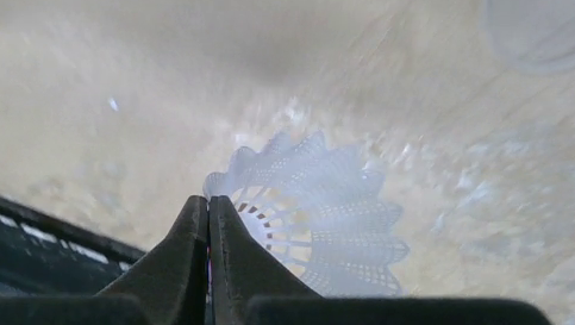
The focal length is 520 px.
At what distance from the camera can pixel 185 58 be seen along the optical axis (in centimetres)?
29.6

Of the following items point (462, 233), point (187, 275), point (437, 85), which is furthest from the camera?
point (462, 233)

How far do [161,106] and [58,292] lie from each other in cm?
17.1

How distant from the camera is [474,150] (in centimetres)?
31.0

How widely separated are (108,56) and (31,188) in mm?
115

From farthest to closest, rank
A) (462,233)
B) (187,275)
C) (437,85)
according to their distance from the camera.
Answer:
(462,233)
(437,85)
(187,275)

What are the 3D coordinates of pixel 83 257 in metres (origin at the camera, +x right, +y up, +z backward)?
(-0.145, -0.068, -0.353)

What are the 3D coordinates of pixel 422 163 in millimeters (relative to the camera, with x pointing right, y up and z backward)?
(77, 0, -315)

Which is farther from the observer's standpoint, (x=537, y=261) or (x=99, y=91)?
(x=537, y=261)

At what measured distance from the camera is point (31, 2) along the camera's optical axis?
0.286 meters

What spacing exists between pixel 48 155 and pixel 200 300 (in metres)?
0.290

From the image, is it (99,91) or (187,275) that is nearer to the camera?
(187,275)

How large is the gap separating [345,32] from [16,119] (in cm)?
21.5

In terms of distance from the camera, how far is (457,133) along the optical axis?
0.307 metres

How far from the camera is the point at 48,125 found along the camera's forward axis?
31.7 centimetres

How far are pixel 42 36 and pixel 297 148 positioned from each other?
0.553 feet

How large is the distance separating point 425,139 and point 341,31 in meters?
0.080

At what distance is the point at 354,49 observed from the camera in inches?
11.42

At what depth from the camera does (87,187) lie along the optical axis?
334 millimetres

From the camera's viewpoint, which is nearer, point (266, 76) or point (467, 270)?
point (266, 76)

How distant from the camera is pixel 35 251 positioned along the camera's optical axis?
13.90 inches

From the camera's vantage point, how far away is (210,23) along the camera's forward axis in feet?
0.942

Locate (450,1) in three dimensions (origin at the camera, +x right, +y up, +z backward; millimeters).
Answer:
(83, 83, -278)
